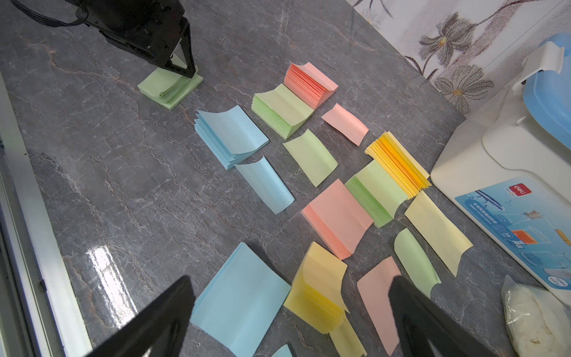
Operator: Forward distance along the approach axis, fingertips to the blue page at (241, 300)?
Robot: Approx. 2.8 inches.
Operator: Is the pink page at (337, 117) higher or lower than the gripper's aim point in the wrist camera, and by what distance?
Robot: Jog 0.3 inches up.
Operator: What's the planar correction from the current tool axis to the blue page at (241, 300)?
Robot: The alignment correction needed for the blue page at (241, 300) in gripper coordinates is 2.1 inches to the left and 4.7 inches down.
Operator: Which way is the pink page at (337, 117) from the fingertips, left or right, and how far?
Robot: Estimate: 3.4 inches to the right.
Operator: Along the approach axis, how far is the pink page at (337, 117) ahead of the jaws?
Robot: About 12.6 inches.
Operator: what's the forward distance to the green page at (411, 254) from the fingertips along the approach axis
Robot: 5.9 inches along the approach axis.
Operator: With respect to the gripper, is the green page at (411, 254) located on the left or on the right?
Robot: My answer: right.
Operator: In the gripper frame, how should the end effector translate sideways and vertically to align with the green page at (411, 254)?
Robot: It's 6.8 inches to the right and 5.6 inches down.
